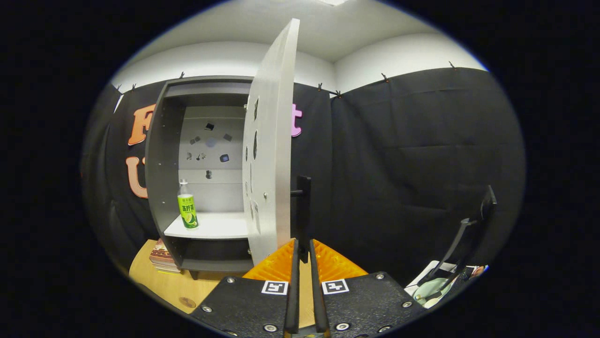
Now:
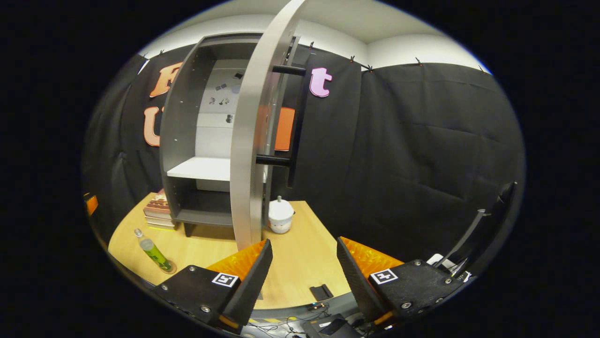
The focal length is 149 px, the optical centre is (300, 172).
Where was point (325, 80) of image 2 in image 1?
[296, 118]
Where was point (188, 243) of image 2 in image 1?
[197, 284]
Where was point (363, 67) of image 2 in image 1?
[331, 94]
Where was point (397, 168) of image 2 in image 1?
[377, 194]
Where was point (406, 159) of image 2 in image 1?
[385, 184]
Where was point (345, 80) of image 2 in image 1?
[315, 112]
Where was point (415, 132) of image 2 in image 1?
[389, 156]
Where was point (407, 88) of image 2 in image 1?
[376, 113]
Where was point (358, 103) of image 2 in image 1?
[330, 134]
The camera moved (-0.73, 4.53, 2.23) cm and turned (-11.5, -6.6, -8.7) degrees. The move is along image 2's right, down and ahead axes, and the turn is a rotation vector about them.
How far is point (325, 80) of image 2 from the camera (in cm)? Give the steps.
In image 1: (296, 118)
Lens distortion: too large to triangulate
Estimated depth ≈ 40.2 cm
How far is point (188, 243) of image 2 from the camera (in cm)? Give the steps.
In image 1: (197, 284)
Lens distortion: too large to triangulate
Estimated depth ≈ 22.5 cm
